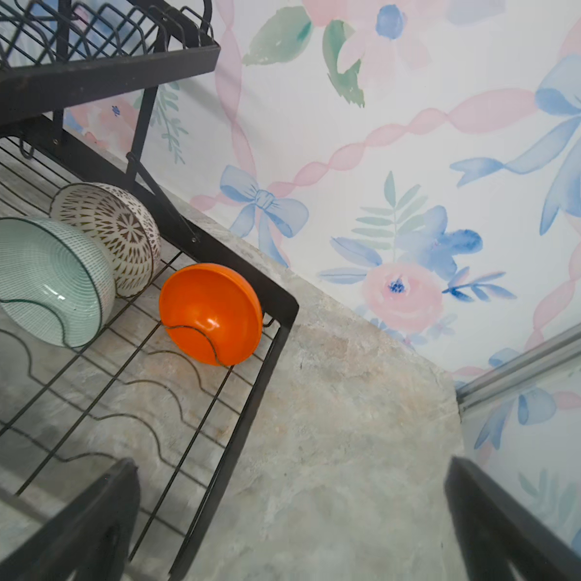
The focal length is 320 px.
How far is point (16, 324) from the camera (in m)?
0.302
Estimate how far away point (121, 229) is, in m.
0.357
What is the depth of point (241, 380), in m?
0.374
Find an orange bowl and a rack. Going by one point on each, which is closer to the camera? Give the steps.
Orange bowl: pixel (210, 301), depth: about 35.1 cm
Rack: pixel (36, 410), depth: about 27.3 cm
Comparison: 27.3 < 35.1
Closer to the camera: rack
